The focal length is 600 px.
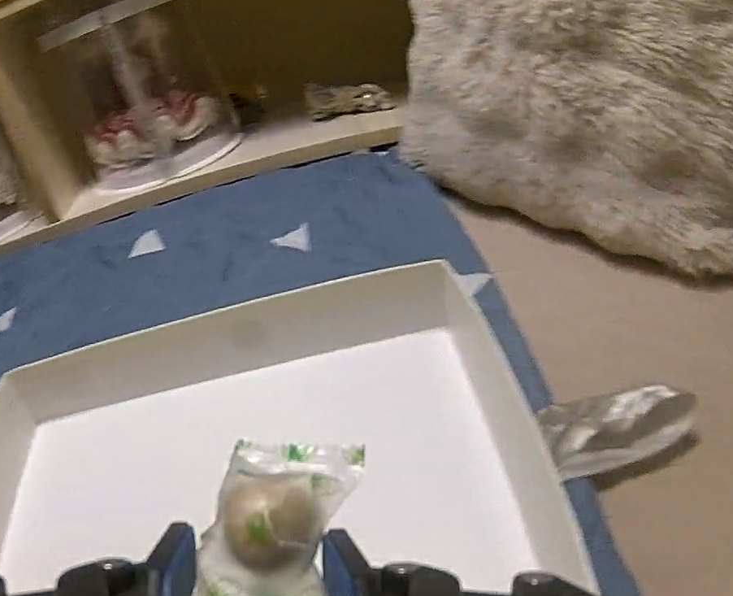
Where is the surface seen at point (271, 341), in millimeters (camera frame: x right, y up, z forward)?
(-63, -28, 397)

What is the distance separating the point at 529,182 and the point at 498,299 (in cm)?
12.0

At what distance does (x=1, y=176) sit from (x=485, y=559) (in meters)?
0.687

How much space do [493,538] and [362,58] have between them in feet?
2.453

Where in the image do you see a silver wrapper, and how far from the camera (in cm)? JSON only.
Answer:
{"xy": [620, 424], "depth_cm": 31.9}

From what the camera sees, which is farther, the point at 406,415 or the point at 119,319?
the point at 119,319

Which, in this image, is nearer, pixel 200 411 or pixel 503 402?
pixel 503 402

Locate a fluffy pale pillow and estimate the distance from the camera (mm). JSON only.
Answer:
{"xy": [587, 54], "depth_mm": 409}

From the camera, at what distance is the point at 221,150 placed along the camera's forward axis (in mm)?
693

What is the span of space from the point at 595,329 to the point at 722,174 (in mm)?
165

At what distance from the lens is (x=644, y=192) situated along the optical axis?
0.425m

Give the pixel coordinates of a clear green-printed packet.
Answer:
[270, 510]

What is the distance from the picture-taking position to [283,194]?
0.583 metres

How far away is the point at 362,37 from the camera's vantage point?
83.8 cm

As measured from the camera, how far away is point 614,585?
0.797 ft

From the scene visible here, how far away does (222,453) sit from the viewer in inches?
13.66

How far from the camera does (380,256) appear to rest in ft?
1.562

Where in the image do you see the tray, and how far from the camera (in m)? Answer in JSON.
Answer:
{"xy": [246, 331], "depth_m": 0.391}

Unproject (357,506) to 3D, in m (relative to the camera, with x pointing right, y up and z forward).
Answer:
(-0.003, -0.108, 0.302)

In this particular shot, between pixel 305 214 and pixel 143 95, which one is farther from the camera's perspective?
pixel 143 95

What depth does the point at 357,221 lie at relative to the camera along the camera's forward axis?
20.49 inches
